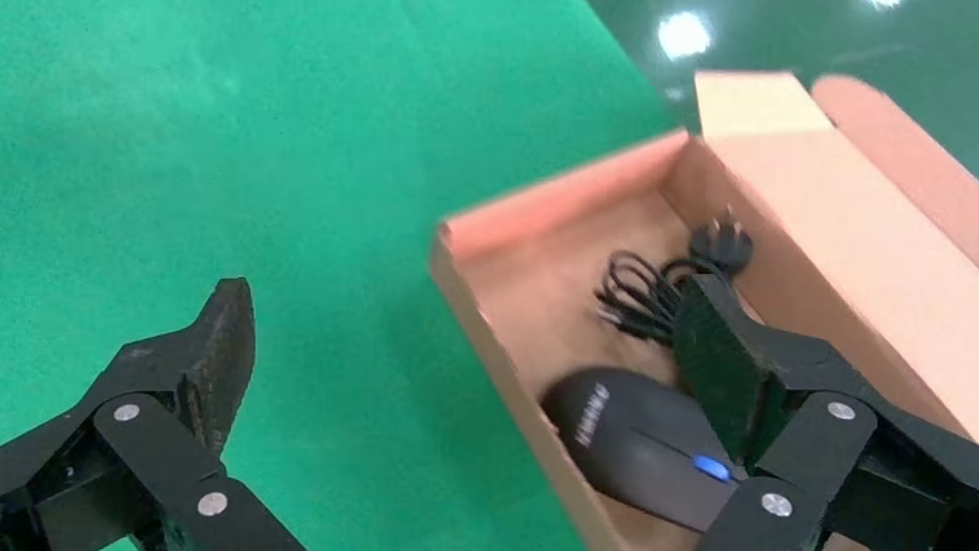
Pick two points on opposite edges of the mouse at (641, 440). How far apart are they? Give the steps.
Actual size ≈ 6.1 cm
Opposite edges: (613, 498), (668, 387)
Apparent size = sqrt((668 - 613)^2 + (498 - 387)^2) = 124 px
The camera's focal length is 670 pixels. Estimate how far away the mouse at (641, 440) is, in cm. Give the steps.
Depth = focal length * actual size / apparent size = 670 * 6.1 / 124 = 33.0 cm
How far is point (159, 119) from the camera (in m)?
0.413
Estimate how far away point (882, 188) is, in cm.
43.6
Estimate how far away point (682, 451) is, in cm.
31.3
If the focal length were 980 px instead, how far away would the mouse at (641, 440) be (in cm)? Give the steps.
Depth = focal length * actual size / apparent size = 980 * 6.1 / 124 = 48.2 cm
